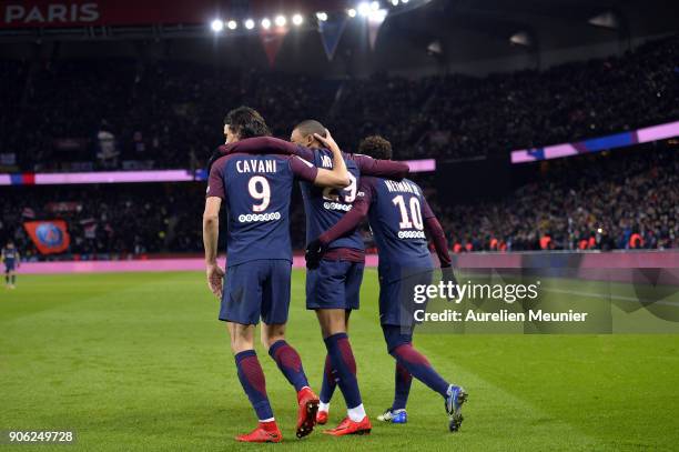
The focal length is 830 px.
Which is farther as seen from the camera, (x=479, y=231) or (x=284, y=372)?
(x=479, y=231)

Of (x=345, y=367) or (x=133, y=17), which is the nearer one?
(x=345, y=367)

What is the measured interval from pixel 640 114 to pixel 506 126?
454 inches

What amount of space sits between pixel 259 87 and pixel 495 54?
16627 millimetres

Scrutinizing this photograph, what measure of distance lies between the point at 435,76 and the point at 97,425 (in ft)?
179

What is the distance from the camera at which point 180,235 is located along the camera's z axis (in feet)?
168

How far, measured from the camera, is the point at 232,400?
7.97 meters

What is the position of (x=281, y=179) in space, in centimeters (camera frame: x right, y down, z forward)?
(-44, -35, 630)

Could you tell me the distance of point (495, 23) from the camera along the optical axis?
52688mm

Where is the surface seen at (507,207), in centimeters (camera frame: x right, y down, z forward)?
(979, -110, 4841)

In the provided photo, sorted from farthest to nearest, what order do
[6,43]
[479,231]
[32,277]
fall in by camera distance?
1. [6,43]
2. [479,231]
3. [32,277]

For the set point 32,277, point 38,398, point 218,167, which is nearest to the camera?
point 218,167

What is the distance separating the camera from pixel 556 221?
40938mm

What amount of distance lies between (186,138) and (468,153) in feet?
60.6

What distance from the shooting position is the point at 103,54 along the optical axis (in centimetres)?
6019

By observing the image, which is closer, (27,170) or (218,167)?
(218,167)

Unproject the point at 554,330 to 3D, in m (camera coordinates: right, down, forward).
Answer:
(3.16, 1.53, 12.23)

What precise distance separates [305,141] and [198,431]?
96.0 inches

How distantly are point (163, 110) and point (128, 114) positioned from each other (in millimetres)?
2395

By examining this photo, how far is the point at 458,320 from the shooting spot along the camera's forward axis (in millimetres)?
9273

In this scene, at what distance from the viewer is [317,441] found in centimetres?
615

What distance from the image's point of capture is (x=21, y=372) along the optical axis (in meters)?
9.91

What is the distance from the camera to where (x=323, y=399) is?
7066mm
